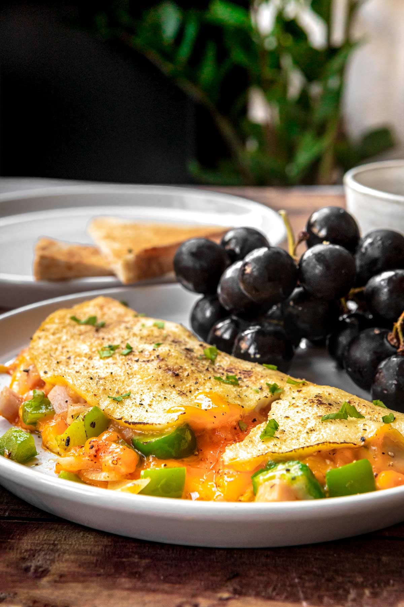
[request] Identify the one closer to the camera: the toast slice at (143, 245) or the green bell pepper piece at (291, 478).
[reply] green bell pepper piece
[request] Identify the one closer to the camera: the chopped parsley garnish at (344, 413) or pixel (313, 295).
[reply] chopped parsley garnish at (344, 413)
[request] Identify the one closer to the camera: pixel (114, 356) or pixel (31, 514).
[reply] pixel (31, 514)
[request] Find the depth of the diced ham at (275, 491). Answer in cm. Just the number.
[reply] 41.4
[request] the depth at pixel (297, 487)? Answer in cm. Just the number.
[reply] 41.6
